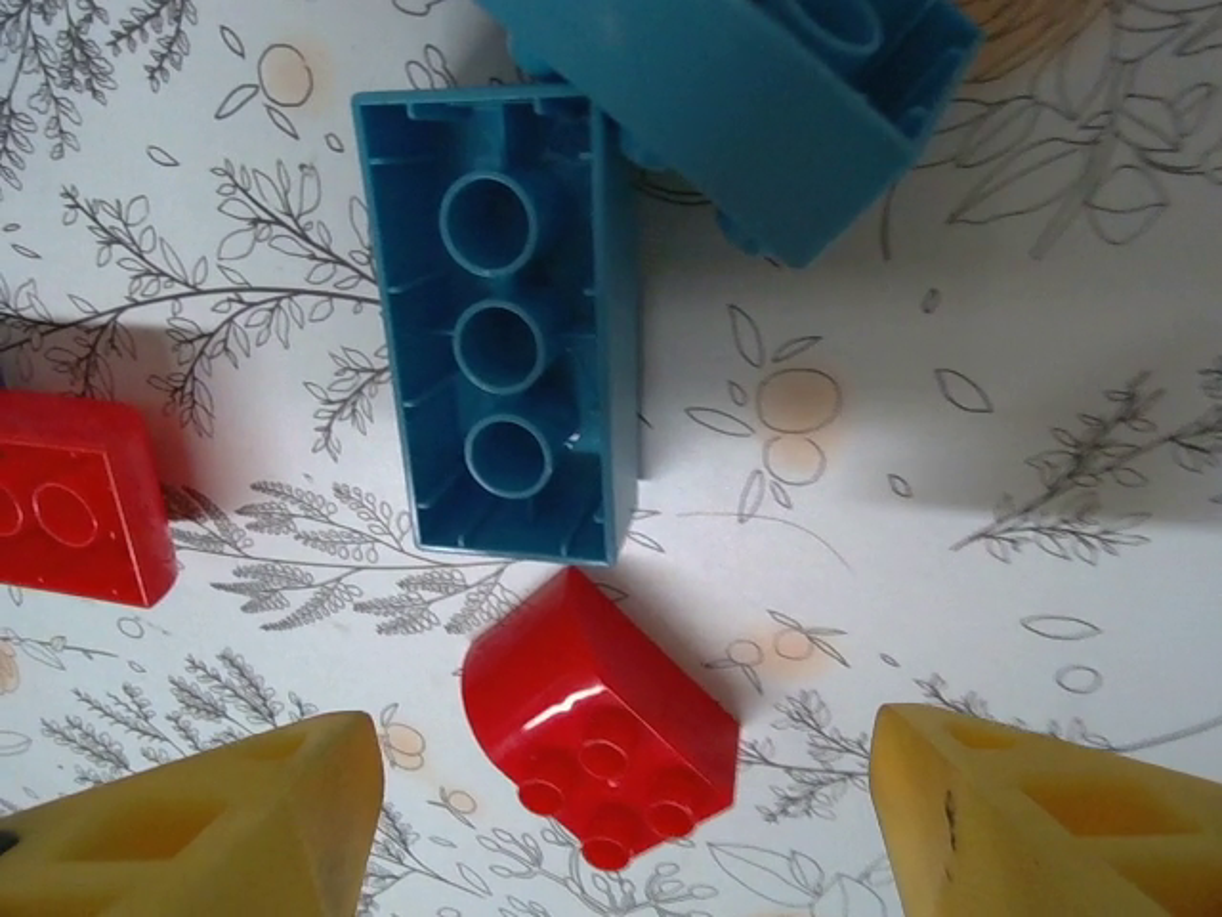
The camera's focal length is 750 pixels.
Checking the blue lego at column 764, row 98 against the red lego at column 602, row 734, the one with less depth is the blue lego.
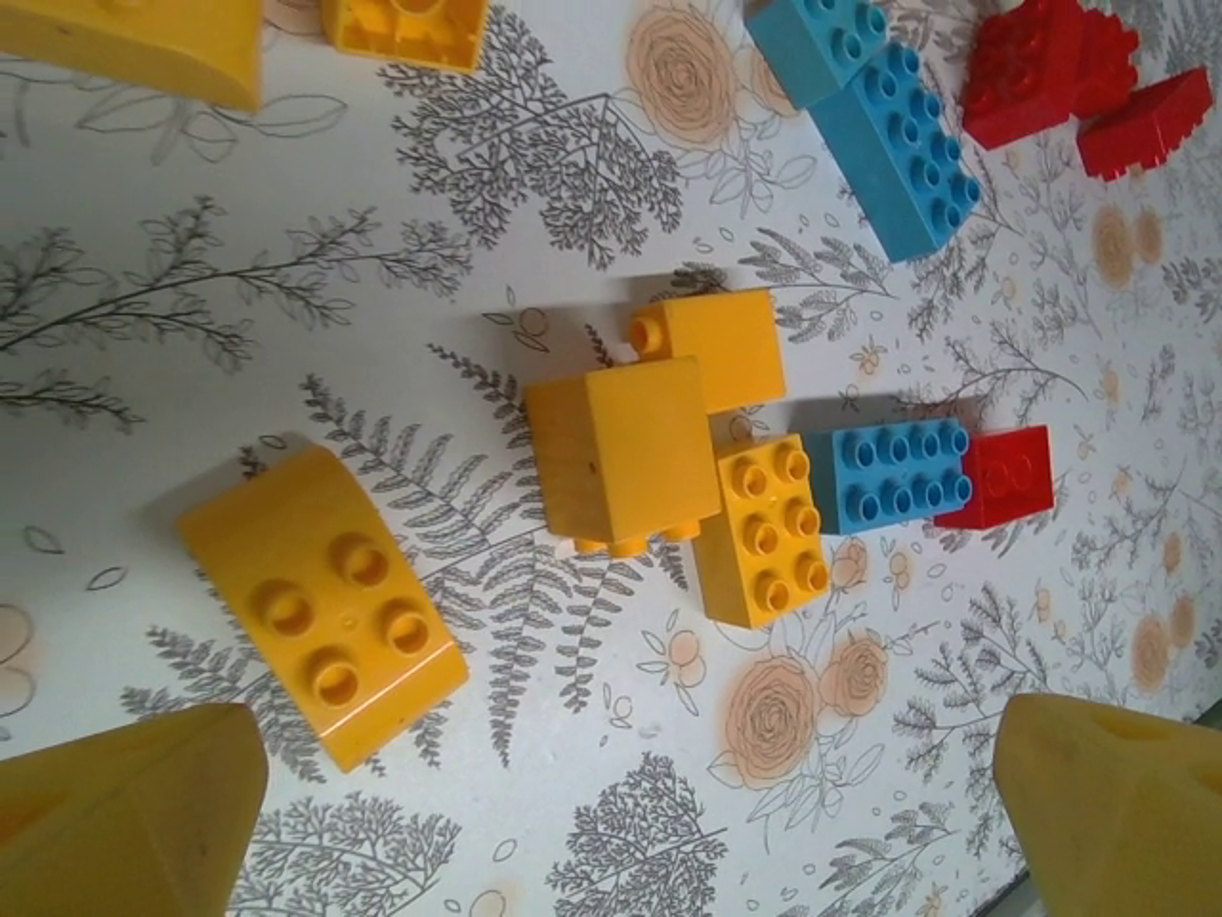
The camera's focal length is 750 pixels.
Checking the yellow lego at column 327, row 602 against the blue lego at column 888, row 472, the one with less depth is the yellow lego.
